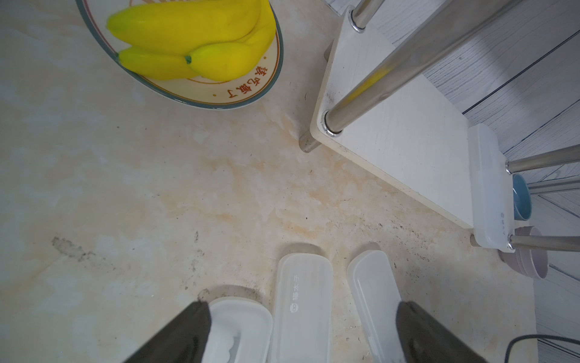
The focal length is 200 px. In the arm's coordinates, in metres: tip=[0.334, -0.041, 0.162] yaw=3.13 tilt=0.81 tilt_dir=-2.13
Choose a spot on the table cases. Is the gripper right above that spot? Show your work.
Table cases: pixel (301, 301)
Spot straight below the gripper: (233, 266)
Gap right in the image ≈ 0.075 m
Gap up in the image ≈ -0.039 m
Image right, in the arm's axes = (cos(yaw), sin(yaw)) = (cos(3.13), sin(3.13)) = (-1.000, 0.012)
Image up, in the arm's axes = (-sin(yaw), cos(yaw)) = (-0.012, -1.000)
Move = gap right · image right + gap up · image up = 0.075 · (-1.000, 0.012) + (-0.039) · (-0.012, -1.000) = (-0.075, 0.040) m
Goal = tip + move = (0.334, -0.041) + (-0.075, 0.040) = (0.259, -0.001) m
Length of the move = √((-0.075)² + 0.040²) = 0.085 m
Lined up (within 0.02 m)? 0.085 ≥ 0.02, so no
